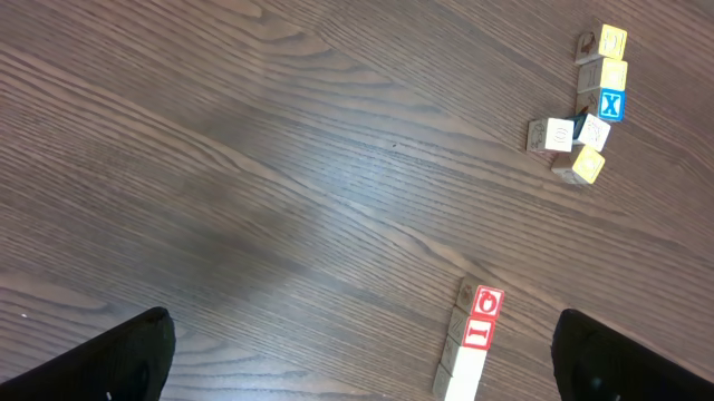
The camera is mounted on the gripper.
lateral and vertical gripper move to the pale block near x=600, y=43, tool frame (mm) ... right: 241, then up: 56
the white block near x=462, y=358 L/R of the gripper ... right
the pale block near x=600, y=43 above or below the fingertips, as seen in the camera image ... above
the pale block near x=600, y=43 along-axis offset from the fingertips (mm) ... 320
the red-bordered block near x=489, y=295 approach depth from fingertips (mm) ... 200
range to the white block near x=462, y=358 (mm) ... 343
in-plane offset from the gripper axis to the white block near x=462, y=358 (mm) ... right: 99, then down: 213
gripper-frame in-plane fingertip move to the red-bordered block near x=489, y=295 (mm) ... right: 124, then down: 161
